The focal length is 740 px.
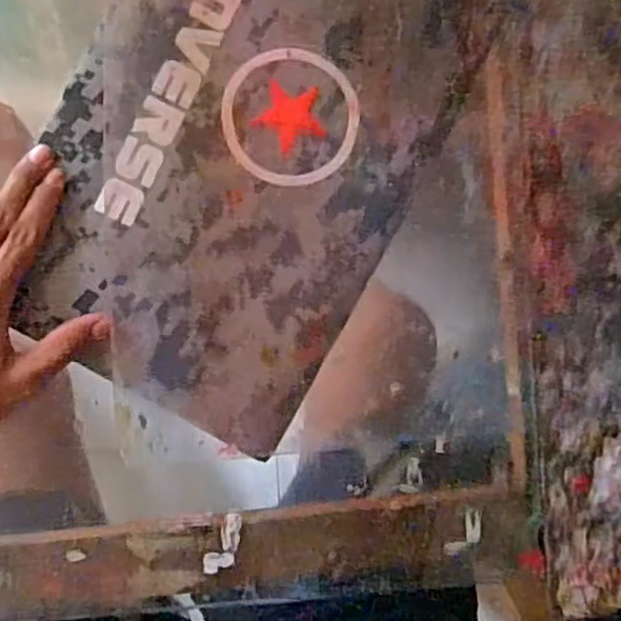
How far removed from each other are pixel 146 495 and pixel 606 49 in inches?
28.85

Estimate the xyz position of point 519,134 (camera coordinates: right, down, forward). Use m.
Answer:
(0.120, -0.102, 0.451)

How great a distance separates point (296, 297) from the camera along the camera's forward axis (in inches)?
16.48

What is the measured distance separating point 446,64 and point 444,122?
33 millimetres

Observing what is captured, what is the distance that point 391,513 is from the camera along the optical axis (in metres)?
0.43

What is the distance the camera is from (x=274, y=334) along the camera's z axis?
16.35 inches

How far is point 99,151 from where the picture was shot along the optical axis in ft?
1.34

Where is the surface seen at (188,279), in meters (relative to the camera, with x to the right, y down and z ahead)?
(-0.069, -0.017, 0.411)

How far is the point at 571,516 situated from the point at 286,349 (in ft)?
0.63

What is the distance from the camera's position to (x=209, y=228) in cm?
41.5

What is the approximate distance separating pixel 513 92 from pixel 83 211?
10.12 inches

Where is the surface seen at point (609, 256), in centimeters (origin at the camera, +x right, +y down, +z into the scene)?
(17.5, -3.1, 45.5)

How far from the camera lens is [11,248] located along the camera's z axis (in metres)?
0.38

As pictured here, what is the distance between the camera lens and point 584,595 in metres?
0.43

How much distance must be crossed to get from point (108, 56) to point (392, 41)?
0.16m

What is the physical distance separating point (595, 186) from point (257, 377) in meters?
0.23

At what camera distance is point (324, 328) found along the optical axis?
16.50 inches

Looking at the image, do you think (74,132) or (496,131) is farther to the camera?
(496,131)

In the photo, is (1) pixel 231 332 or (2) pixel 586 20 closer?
(1) pixel 231 332

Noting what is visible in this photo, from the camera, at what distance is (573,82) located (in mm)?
456
